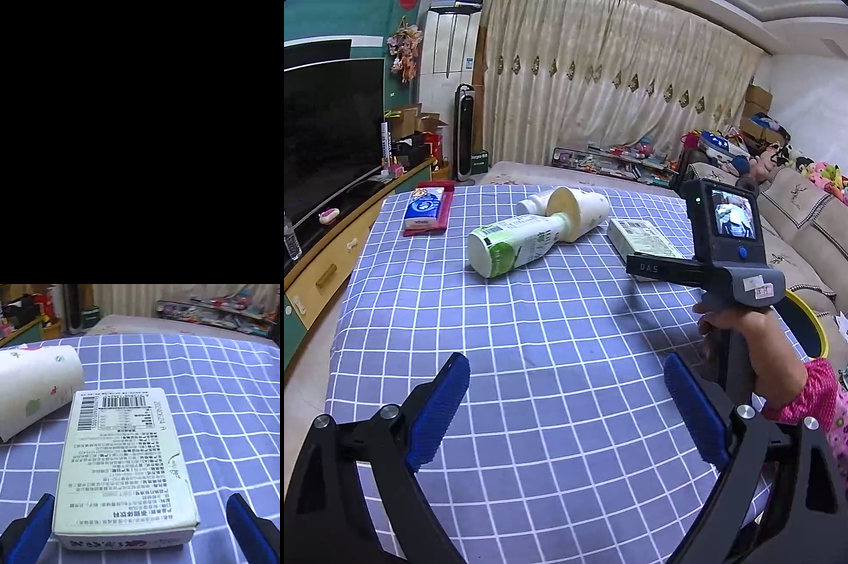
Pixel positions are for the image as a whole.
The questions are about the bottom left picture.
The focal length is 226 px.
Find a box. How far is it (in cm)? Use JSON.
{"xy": [124, 462], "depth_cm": 12.9}
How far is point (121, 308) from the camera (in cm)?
239.1
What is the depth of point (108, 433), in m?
0.145
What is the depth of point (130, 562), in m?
0.118
